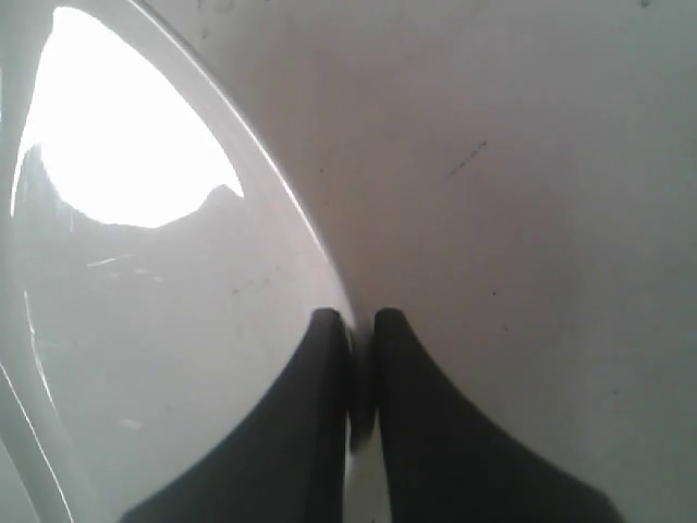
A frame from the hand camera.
**Question:** Not the pixel distance, the real one: how far is the plate located at (142, 327) from the spot at pixel (572, 199)? I need it in m.
**Answer:** 0.152 metres.

**Question:** Looking at this photo, what's the depth of the plate located at (142, 327)? I need it in m.
**Answer:** 0.195 metres.

**Question:** How far do you reckon the spot at pixel (602, 206) is from the spot at pixel (429, 305)? I need it in m.
**Answer:** 0.062 metres.

**Question:** nearer the camera? the spot at pixel (585, 507) or the spot at pixel (429, 305)
**Answer:** The spot at pixel (585, 507).

**Question:** Is the spot at pixel (525, 227) farther from the camera than the spot at pixel (100, 226)? True or false?
**Answer:** False.

**Question:** What depth would a depth sensor at the camera report for the spot at pixel (191, 416)? I need it in m.
**Answer:** 0.190 metres.

**Question:** What is the distance between the camera and the spot at pixel (572, 199)? I need it in m.
**Answer:** 0.164 metres.

